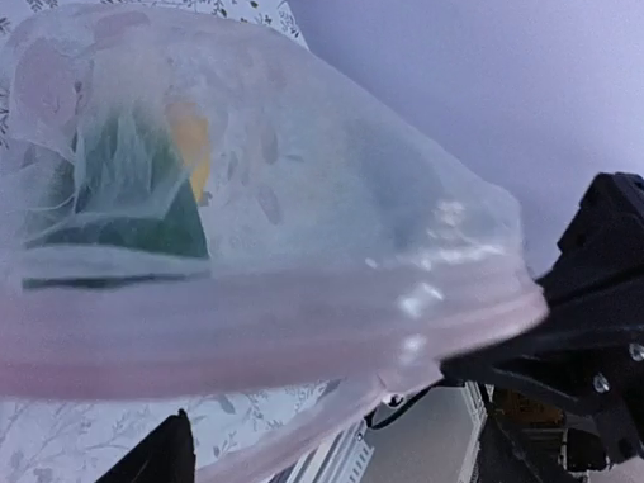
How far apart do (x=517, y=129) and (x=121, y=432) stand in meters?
0.566

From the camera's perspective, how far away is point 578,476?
2596 millimetres

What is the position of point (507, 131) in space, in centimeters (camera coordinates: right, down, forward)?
(25.3, -14.9, 53.7)

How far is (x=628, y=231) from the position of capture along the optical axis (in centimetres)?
11.8

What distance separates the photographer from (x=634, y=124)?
0.444 metres

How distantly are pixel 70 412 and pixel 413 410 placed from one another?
0.530 meters

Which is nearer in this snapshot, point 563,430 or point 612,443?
point 612,443

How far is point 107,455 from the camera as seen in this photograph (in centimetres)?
26.2

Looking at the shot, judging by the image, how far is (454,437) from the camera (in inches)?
30.67

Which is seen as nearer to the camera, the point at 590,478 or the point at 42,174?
the point at 42,174

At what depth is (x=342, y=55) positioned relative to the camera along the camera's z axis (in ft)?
1.868

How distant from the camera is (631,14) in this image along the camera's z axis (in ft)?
1.199

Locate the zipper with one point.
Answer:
(188, 347)

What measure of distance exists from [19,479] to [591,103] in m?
0.683

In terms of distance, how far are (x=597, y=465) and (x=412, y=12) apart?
3.410 meters

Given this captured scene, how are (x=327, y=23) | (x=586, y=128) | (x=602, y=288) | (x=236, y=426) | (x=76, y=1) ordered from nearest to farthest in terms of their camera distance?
(x=602, y=288) < (x=76, y=1) < (x=236, y=426) < (x=586, y=128) < (x=327, y=23)

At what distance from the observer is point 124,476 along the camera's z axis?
0.067 metres

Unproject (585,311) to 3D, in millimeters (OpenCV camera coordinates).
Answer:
(73, 20, 105)
